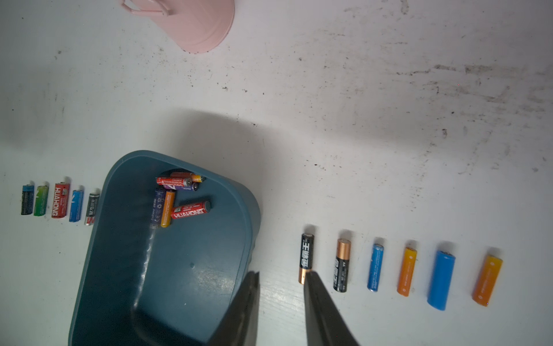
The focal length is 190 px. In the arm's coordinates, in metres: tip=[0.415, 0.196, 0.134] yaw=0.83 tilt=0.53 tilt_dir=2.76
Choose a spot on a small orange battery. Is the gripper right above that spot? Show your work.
Small orange battery: pixel (170, 196)
Going straight down, the gripper lands at: (300, 224)
Error right in the picture: about -0.162 m
Error up in the picture: about 0.025 m
Picture right, in the arm's axes = (cos(yaw), sin(yaw)) = (cos(0.83), sin(0.83)) = (0.675, 0.738)
Picture up, in the arm's axes = (-sin(yaw), cos(yaw)) = (-0.738, 0.675)
Move = error right * picture right + error up * picture up = -0.162 * (0.675, 0.738) + 0.025 * (-0.738, 0.675) = (-0.128, -0.103) m
Goal = tip + move = (0.415, 0.196) + (-0.128, -0.103) = (0.287, 0.093) m
Length of the move = sqrt((-0.128)^2 + (-0.103)^2) = 0.164 m
Lined up (within 0.02 m)? 0.164 >= 0.02, so no
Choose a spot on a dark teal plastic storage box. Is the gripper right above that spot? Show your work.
Dark teal plastic storage box: pixel (162, 279)
Going straight down, the gripper lands at: (300, 224)
Error right in the picture: about -0.178 m
Error up in the picture: about -0.076 m
Picture right, in the arm's axes = (cos(yaw), sin(yaw)) = (cos(0.83), sin(0.83)) = (0.675, 0.738)
Picture up, in the arm's axes = (-sin(yaw), cos(yaw)) = (-0.738, 0.675)
Move = error right * picture right + error up * picture up = -0.178 * (0.675, 0.738) + (-0.076) * (-0.738, 0.675) = (-0.064, -0.183) m
Goal = tip + move = (0.415, 0.196) + (-0.064, -0.183) = (0.351, 0.013) m
Length of the move = sqrt((-0.064)^2 + (-0.183)^2) = 0.194 m
Lined up (within 0.02 m)? 0.194 >= 0.02, so no
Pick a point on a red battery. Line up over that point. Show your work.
Red battery: pixel (62, 188)
Going straight down, the gripper lands at: (300, 224)
Error right in the picture: about -0.349 m
Error up in the picture: about 0.030 m
Picture right, in the arm's axes = (cos(yaw), sin(yaw)) = (cos(0.83), sin(0.83)) = (0.675, 0.738)
Picture up, in the arm's axes = (-sin(yaw), cos(yaw)) = (-0.738, 0.675)
Move = error right * picture right + error up * picture up = -0.349 * (0.675, 0.738) + 0.030 * (-0.738, 0.675) = (-0.258, -0.237) m
Goal = tip + move = (0.415, 0.196) + (-0.258, -0.237) = (0.157, -0.041) m
Length of the move = sqrt((-0.258)^2 + (-0.237)^2) = 0.350 m
Lined up before the move (within 0.02 m)? 0.350 >= 0.02, so no
